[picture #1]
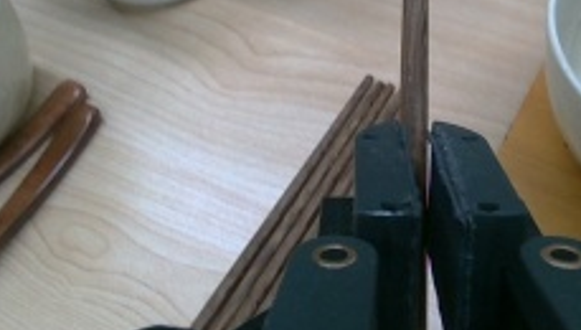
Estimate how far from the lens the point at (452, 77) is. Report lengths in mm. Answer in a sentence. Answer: From the viewpoint of this photo, the point at (452, 77) is 255mm away.
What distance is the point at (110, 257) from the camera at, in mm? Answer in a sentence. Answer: As far as I can tell, the point at (110, 257) is 245mm from the camera.
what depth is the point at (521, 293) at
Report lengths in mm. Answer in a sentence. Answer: The photo places the point at (521, 293) at a depth of 68mm.
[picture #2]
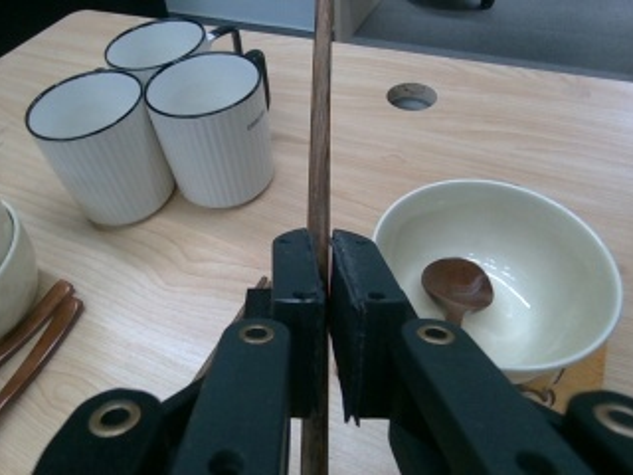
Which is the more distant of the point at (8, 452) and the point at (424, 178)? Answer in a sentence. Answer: Looking at the point at (8, 452) and the point at (424, 178), the one further back is the point at (424, 178).
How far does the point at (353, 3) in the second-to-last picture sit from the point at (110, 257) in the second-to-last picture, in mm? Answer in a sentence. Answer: The point at (110, 257) in the second-to-last picture and the point at (353, 3) in the second-to-last picture sit about 173mm from each other.
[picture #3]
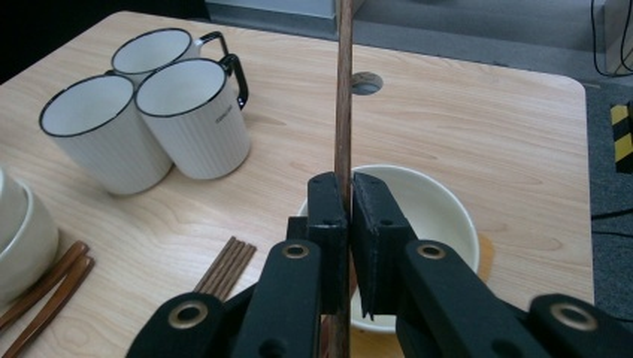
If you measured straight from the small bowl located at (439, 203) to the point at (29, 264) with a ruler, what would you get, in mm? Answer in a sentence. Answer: The 3D distance between the small bowl located at (439, 203) and the point at (29, 264) comes to 334mm.
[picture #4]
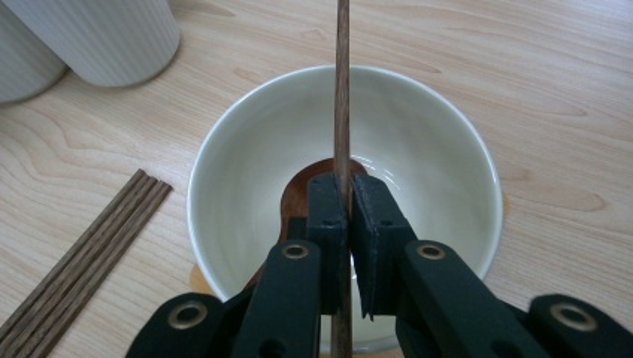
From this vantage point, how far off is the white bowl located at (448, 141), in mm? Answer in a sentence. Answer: The white bowl located at (448, 141) has a depth from the camera of 143mm.
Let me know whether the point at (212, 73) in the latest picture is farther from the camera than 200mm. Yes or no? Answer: yes
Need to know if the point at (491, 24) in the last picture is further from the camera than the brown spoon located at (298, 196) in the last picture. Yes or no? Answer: yes
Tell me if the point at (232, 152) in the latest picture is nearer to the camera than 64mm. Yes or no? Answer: no
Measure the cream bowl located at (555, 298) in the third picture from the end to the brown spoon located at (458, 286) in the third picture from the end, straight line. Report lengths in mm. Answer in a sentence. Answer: The actual distance between the cream bowl located at (555, 298) in the third picture from the end and the brown spoon located at (458, 286) in the third picture from the end is close to 53mm.
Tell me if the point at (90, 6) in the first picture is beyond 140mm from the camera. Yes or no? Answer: yes
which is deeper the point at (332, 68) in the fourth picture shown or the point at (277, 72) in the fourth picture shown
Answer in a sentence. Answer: Out of the point at (332, 68) in the fourth picture shown and the point at (277, 72) in the fourth picture shown, the one further from the camera is the point at (277, 72) in the fourth picture shown.
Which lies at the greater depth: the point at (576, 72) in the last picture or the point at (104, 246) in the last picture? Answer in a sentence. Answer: Between the point at (576, 72) in the last picture and the point at (104, 246) in the last picture, the one lying at greater depth is the point at (576, 72) in the last picture.
